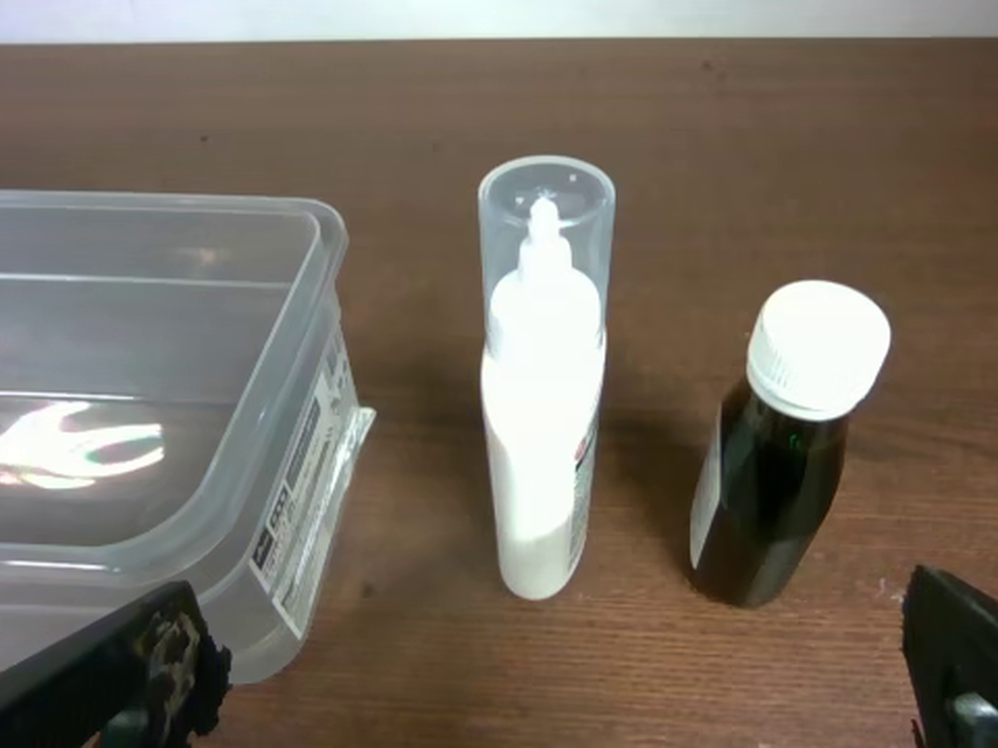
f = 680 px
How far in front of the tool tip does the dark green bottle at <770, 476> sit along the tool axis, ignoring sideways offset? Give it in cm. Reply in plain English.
The dark green bottle at <770, 476> lies ahead of the gripper tips, along the gripper axis, by 7.9 cm.
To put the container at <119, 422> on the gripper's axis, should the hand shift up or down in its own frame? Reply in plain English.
In the end effector's frame, pointing straight at the container at <119, 422> requires the gripper to move down.
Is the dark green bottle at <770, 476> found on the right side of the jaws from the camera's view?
yep
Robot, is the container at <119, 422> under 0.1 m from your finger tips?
nope
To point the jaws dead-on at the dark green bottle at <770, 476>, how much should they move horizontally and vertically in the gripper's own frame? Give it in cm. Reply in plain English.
Aligning the claw with the dark green bottle at <770, 476> in the end effector's frame takes 6.4 cm right and 2.8 cm down.
